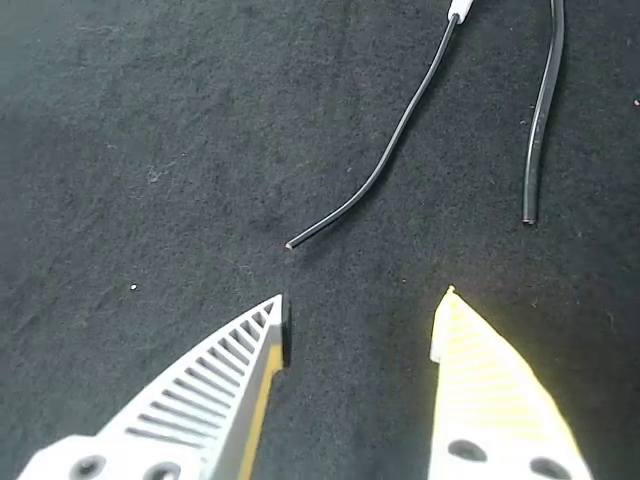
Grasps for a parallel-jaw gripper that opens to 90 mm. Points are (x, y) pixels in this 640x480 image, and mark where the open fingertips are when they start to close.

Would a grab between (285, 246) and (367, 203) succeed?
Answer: No

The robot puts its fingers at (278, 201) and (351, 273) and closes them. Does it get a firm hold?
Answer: Yes

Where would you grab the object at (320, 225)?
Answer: [[300, 193], [354, 259]]

